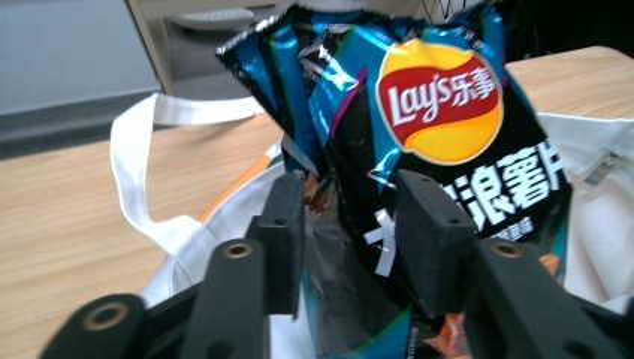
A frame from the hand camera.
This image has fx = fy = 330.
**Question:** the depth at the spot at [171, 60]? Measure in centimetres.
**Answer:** 151.2 cm.

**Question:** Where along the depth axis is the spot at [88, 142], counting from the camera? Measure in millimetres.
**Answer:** 1119 mm.

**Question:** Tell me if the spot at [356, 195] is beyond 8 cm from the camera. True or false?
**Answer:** True.

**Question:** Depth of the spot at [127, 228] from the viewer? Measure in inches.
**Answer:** 10.2 in.

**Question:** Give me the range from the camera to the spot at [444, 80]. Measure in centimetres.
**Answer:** 13.1 cm.

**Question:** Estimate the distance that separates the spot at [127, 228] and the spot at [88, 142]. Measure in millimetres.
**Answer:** 1085 mm.

